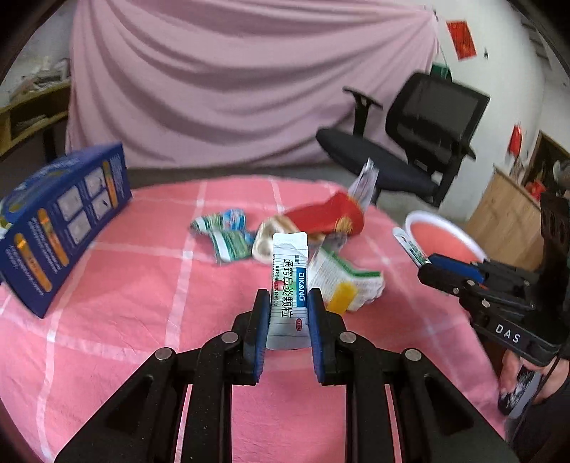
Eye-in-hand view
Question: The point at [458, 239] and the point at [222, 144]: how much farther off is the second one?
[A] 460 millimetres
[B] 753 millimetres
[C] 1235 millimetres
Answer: [A] 460 millimetres

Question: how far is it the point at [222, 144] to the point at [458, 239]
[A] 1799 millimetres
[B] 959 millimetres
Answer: [B] 959 millimetres

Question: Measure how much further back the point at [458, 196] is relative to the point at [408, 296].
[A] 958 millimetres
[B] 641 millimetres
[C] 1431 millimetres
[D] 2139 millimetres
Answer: [C] 1431 millimetres

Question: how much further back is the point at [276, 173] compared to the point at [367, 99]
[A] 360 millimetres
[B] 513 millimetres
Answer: [A] 360 millimetres

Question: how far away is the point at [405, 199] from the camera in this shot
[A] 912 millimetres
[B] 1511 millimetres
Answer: [B] 1511 millimetres

